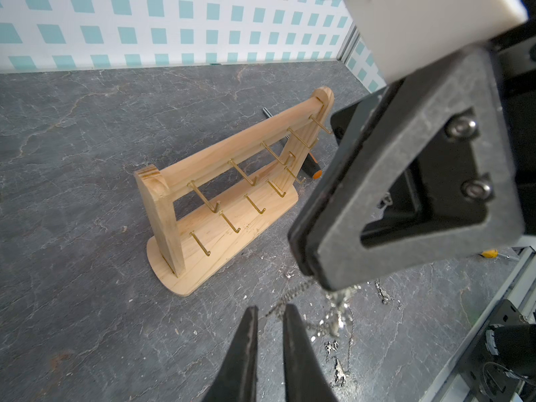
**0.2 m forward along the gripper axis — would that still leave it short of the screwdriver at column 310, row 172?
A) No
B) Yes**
B

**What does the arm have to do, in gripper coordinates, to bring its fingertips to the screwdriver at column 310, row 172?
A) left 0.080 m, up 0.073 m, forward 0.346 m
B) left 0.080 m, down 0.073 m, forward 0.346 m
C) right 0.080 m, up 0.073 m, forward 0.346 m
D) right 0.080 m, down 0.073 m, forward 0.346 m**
D

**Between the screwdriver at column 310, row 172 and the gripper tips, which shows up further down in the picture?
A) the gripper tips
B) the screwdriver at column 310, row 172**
A

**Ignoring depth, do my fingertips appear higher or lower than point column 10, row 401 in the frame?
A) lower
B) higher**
B

